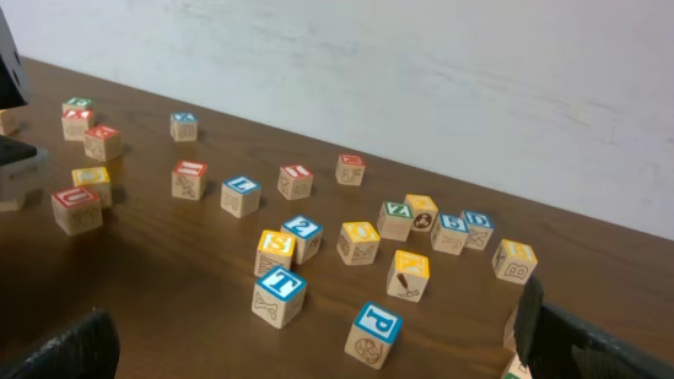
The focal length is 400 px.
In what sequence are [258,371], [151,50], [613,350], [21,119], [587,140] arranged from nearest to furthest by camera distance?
[613,350]
[258,371]
[21,119]
[587,140]
[151,50]

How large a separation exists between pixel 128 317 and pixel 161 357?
0.148 ft

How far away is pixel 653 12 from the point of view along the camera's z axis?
19.12 inches

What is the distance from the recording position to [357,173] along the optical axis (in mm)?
519

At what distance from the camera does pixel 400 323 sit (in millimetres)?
289

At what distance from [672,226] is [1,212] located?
819mm

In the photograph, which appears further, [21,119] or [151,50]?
[151,50]

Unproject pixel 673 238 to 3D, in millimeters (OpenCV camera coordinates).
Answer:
(482, 71, 594)

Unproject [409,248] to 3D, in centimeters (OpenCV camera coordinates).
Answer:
(7.7, 6.4, 43.3)

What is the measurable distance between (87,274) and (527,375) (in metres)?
0.34

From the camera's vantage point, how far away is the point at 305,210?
454 millimetres

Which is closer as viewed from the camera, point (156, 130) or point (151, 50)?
point (156, 130)

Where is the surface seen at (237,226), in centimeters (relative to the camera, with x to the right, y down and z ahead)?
(-10.2, 3.8, 40.2)

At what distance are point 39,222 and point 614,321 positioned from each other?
0.56 metres

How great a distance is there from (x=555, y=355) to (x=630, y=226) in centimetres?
64.3

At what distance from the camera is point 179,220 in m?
0.39

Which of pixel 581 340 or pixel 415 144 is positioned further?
pixel 415 144

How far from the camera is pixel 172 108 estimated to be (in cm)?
63.3

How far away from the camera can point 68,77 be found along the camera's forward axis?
0.66 metres

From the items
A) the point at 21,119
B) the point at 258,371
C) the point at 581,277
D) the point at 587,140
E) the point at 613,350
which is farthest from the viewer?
the point at 587,140

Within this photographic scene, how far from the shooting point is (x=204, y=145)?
543 mm

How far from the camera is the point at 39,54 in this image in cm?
69.4

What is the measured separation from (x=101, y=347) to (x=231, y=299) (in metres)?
0.25
